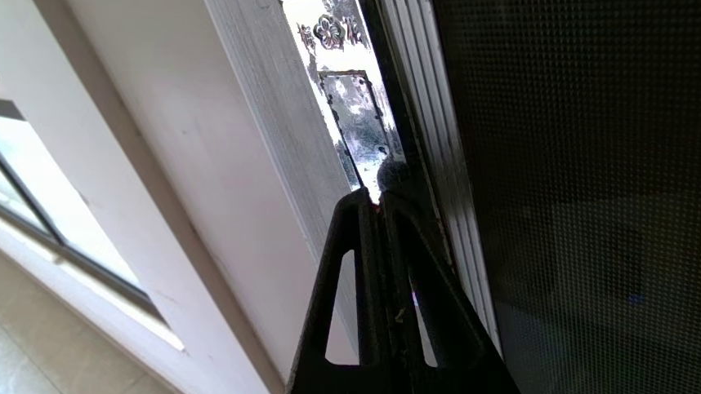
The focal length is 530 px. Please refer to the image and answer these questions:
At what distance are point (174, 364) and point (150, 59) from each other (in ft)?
4.45

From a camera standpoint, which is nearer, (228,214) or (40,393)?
(228,214)

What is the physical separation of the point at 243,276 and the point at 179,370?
1.05 m

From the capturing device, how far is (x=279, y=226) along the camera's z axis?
0.69 m

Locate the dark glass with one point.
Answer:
(666, 213)

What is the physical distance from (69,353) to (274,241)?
7.269ft

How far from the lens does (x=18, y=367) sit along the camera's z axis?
2.44m

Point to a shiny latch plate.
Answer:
[346,99]

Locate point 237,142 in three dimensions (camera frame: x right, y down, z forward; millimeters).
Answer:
(-135, -65, 626)

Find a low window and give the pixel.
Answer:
(11, 165)

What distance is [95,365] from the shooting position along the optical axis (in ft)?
7.61

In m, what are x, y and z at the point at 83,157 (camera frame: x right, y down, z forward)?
(-0.501, -0.074, 0.974)

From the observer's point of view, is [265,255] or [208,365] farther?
[208,365]

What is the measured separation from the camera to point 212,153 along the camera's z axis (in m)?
0.69

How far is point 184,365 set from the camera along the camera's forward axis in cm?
161.9

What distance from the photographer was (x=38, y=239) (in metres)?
2.42

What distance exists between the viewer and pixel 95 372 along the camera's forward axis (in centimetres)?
227.9

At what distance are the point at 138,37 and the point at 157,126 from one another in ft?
0.52

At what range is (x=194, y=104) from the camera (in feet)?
2.10
